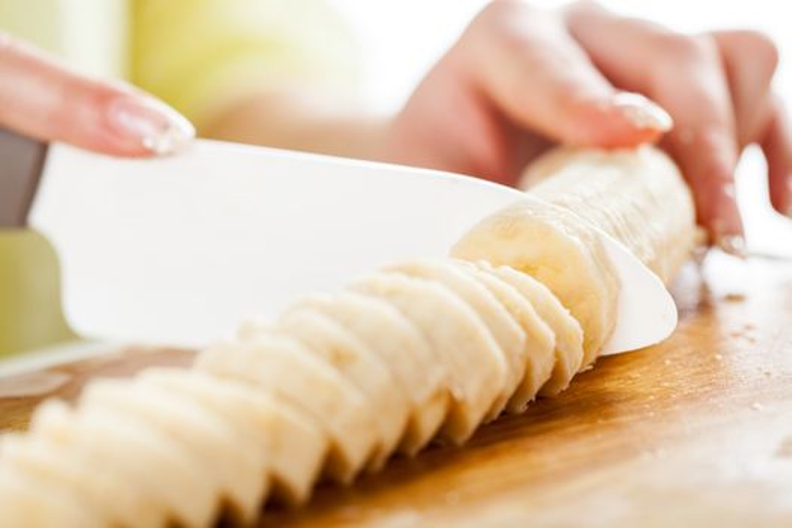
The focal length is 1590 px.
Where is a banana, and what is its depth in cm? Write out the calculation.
Position in the image: (258, 426)
Edge pixels: (153, 368), (317, 472)
Apparent size = √((317 - 153)² + (472 - 368)²) = 194 px
Physical size ≈ 3.3 cm
Distance = focal length × physical size / apparent size = 1590 × 3.3 / 194 = 27.0 cm
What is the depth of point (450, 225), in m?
0.353
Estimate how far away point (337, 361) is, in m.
0.279
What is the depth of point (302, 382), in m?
0.275
